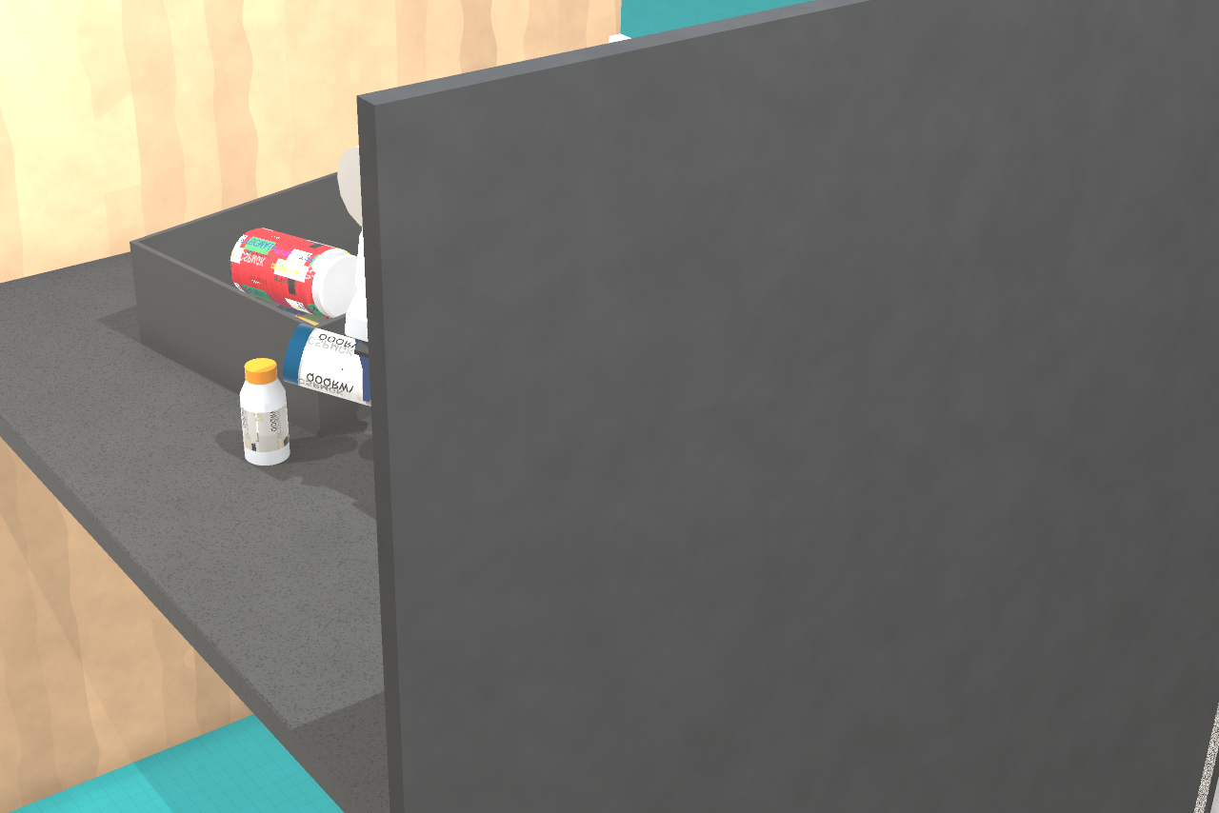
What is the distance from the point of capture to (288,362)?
1704 mm

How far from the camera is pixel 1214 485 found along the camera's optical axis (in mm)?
1766

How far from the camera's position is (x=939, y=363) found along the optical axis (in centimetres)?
142.1

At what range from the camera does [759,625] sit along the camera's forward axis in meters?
1.415

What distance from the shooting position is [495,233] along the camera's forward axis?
1101 millimetres

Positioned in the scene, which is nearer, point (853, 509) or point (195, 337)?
point (853, 509)

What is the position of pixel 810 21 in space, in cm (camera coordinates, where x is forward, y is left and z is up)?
(119.0, -13.1, 25.1)

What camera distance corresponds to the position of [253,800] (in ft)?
8.051

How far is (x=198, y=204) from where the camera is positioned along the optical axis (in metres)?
2.233

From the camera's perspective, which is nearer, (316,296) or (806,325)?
(806,325)

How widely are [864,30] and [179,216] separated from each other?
3.991 ft

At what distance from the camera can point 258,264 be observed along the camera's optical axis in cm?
186.5

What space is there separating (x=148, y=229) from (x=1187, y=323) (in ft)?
4.020

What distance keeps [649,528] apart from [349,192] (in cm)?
44.2

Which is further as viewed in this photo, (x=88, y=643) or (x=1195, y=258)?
(x=88, y=643)

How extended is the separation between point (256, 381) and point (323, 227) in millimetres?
437

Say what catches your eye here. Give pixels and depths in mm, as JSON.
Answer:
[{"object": "bottle", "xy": [264, 414], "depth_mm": 1739}]

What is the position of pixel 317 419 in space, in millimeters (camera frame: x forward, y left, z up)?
(1807, 288, -13)
